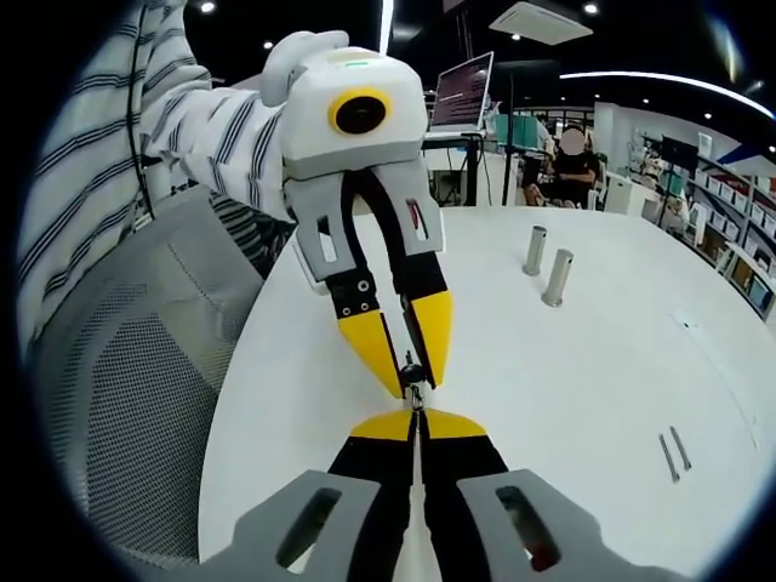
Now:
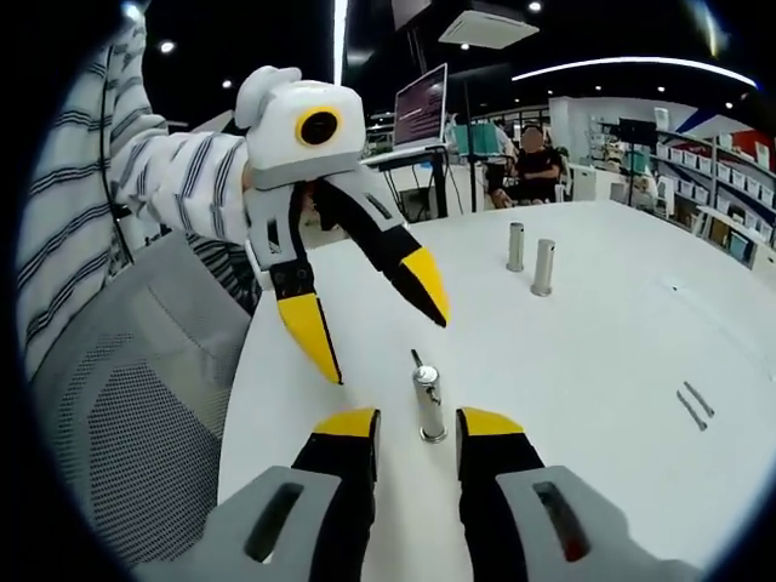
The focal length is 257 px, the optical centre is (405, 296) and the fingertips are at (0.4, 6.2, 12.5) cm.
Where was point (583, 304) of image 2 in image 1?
[591, 323]
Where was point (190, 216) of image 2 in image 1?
[225, 182]
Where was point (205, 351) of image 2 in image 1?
[215, 307]
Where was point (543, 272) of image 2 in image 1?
[557, 282]
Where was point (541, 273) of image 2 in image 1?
[555, 283]
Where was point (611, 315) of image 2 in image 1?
[617, 340]
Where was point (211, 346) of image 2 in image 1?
[221, 302]
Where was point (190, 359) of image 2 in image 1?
[200, 314]
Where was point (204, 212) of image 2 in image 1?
[240, 181]
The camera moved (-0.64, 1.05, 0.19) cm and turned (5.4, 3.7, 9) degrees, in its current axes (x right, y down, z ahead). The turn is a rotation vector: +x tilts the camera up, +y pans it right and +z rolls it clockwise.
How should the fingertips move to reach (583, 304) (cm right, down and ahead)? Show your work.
In image 1: (591, 323)
Lens distortion: too large to triangulate
Depth by eye ≈ 24.3 cm
Right of the camera ≈ 20.4 cm
Down from the camera ≈ 0.9 cm
From the fingertips = (right, down, depth) - fingertips = (20.4, 0.9, 24.3) - (0.4, 6.2, 12.5) = (20.0, -5.3, 11.8) cm
Between the fingers? no
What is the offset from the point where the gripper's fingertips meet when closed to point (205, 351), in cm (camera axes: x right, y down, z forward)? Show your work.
In image 1: (215, 307)
Lens distortion: too large to triangulate
Depth by eye ≈ 23.2 cm
Right of the camera ≈ -23.7 cm
Down from the camera ≈ 6.5 cm
From the fingertips = (right, down, depth) - fingertips = (-23.7, 6.5, 23.2) - (0.4, 6.2, 12.5) = (-24.1, 0.3, 10.7) cm
Between the fingers? no
